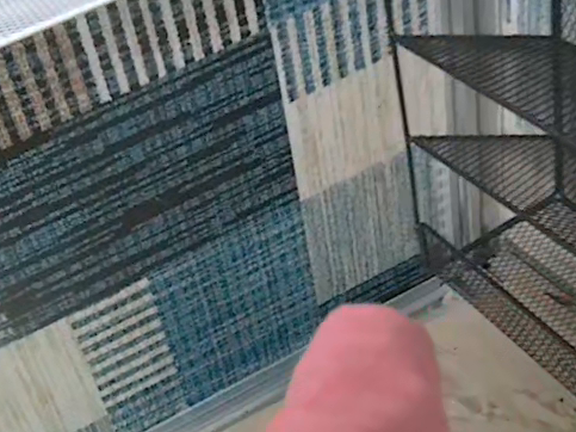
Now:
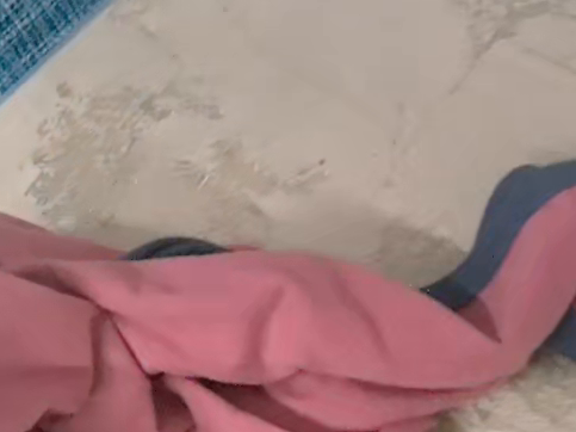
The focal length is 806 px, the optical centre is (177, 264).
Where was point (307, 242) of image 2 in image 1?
out of view
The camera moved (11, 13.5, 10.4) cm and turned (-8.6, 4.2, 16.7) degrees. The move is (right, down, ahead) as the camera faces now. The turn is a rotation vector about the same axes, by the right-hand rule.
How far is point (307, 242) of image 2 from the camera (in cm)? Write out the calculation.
Match in image 1: out of view, so can't triangulate
Depth: about 37.0 cm
